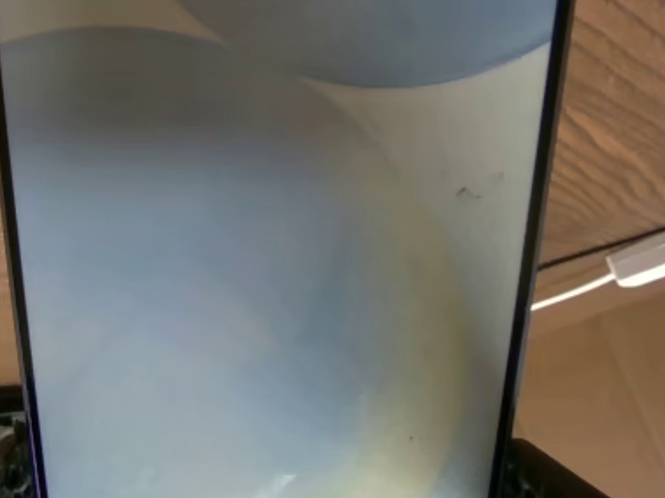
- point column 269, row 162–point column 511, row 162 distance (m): 0.032
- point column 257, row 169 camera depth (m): 0.073
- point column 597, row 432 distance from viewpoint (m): 0.885
